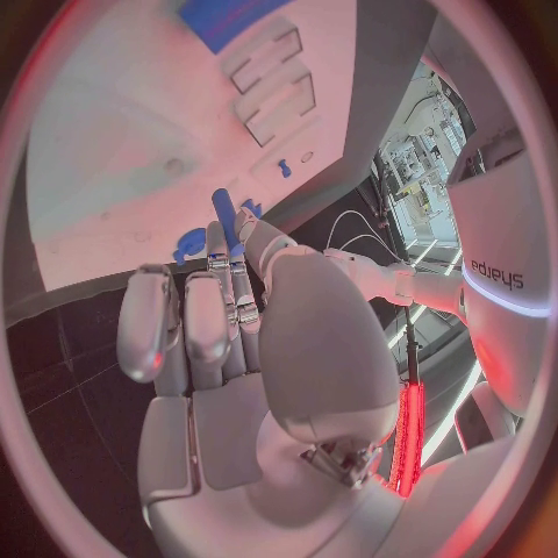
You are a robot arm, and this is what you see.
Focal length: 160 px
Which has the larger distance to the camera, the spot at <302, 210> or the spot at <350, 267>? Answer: The spot at <302, 210>.
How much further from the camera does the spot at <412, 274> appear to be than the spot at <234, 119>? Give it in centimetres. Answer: 28.1 centimetres.
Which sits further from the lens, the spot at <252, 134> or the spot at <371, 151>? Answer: The spot at <371, 151>.
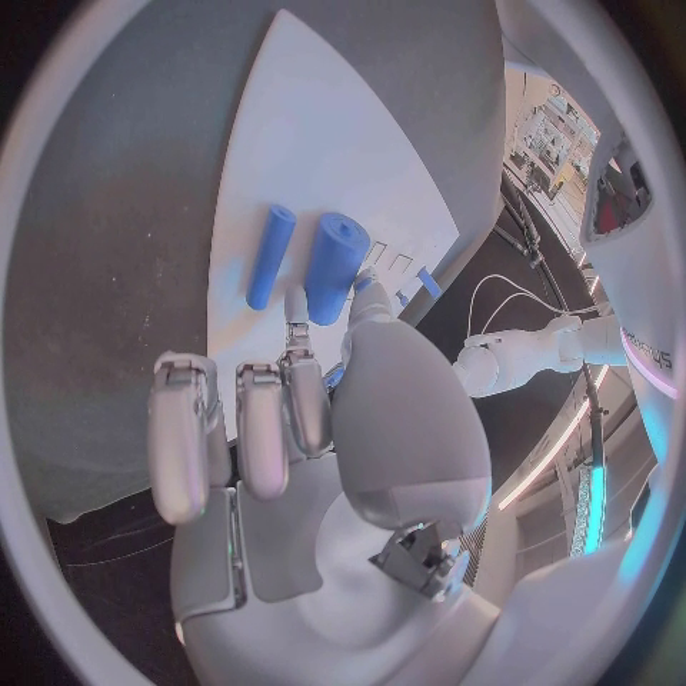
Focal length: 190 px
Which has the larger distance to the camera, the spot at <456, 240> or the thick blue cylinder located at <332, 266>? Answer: The spot at <456, 240>.
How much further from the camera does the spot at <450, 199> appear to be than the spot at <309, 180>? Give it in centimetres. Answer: 10.8 centimetres.
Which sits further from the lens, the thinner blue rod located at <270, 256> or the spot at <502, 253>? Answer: The spot at <502, 253>.
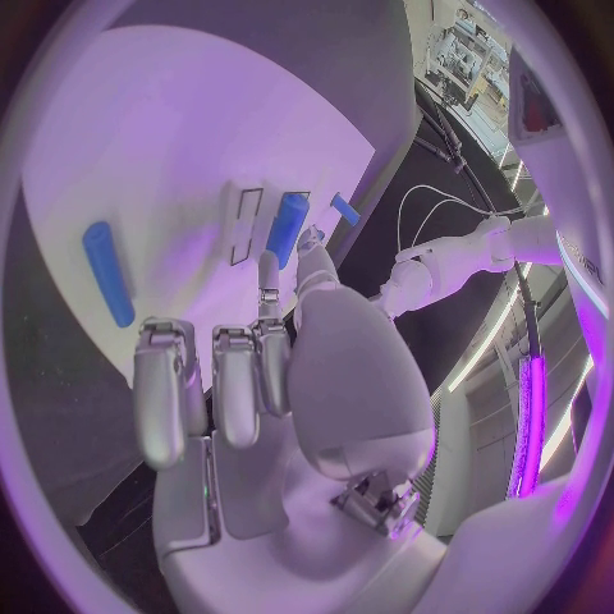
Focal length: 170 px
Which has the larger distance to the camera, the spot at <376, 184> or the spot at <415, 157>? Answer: The spot at <415, 157>.
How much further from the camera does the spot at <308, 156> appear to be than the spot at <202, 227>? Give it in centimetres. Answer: 3.9 centimetres.
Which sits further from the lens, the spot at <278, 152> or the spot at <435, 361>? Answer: The spot at <435, 361>.
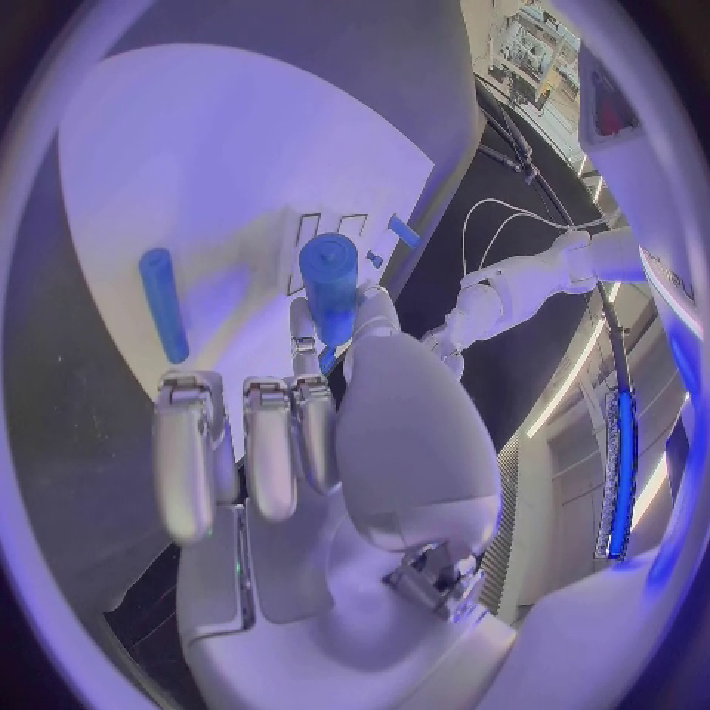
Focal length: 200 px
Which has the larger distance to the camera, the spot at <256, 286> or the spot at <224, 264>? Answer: The spot at <256, 286>.
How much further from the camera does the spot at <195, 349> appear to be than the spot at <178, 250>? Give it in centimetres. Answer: 4.3 centimetres.
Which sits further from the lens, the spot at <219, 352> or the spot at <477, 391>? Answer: The spot at <477, 391>.
